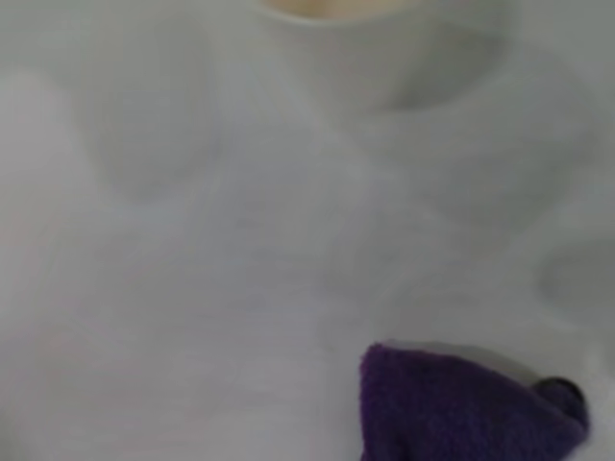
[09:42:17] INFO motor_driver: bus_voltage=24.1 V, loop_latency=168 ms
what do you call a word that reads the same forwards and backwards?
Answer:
it's called a palindrome, like "level".
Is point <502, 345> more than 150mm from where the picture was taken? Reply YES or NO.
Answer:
YES
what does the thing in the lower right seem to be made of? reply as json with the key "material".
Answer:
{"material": "fabric"}
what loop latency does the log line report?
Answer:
the log line reports a loop latency of 168 ms.
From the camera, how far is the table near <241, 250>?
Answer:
Approximately 208mm.
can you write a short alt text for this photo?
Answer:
a blurry view of a pale surface with a dark purple fabric item near the bottom and a white cup-like object at the top.
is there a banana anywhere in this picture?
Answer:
no, there's no banana in view.
